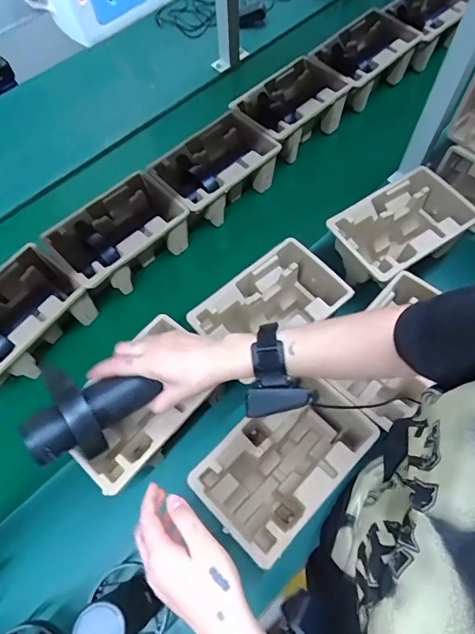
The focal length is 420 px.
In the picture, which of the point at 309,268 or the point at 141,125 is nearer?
the point at 309,268

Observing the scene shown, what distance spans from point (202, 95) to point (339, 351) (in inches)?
36.35

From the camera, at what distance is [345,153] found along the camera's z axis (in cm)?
101.8

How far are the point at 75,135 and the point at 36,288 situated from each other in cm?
68.4

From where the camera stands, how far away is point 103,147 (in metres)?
1.22

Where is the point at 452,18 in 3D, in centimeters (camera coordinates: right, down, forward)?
(47.8, -66.4, 92.7)

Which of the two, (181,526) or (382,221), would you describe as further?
(382,221)

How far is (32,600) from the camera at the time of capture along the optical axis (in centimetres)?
59.3

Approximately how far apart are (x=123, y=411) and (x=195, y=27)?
1058 mm

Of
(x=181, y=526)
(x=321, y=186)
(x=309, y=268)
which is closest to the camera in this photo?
(x=181, y=526)

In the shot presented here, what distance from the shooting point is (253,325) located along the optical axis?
693mm

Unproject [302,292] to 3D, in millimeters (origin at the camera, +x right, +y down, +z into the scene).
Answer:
(109, -40, 699)

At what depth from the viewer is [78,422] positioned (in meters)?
0.42

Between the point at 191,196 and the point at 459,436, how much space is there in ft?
1.97

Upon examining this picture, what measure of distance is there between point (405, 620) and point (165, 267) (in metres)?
0.68

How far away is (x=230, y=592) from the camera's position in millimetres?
341

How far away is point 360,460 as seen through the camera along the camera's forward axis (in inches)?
20.87

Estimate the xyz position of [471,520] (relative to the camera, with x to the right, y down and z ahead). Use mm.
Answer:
(131, 114, 234)

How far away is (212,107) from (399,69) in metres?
0.46

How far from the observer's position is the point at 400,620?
23.9 centimetres

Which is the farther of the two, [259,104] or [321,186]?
[321,186]

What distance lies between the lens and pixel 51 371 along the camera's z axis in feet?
2.44

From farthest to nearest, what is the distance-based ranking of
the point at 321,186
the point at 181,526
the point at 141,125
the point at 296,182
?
the point at 141,125, the point at 321,186, the point at 296,182, the point at 181,526
